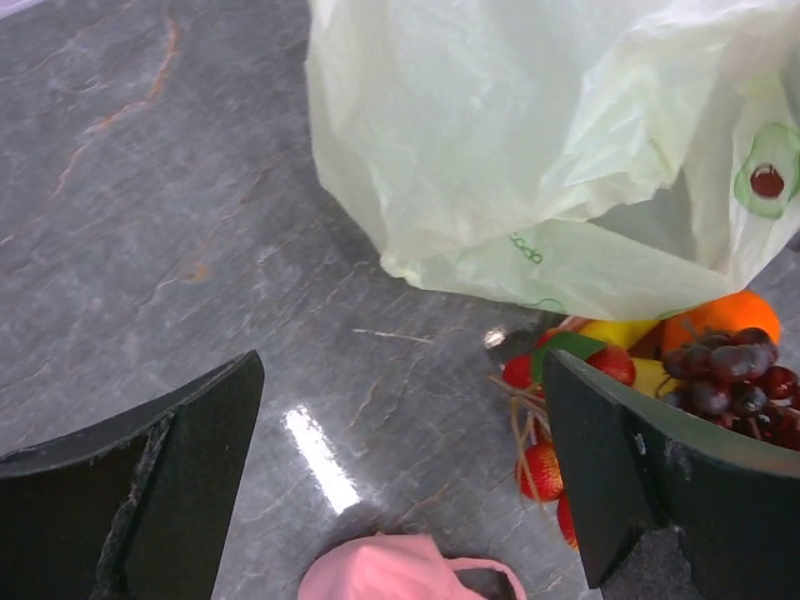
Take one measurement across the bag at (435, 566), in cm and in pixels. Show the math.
Actual span ≈ 15.4 cm
Edges: (311, 566), (506, 566)
Span in pixels = 506 − 311 = 195 px
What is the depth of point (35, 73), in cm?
40.1
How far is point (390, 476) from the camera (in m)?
0.401
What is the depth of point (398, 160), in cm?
30.3
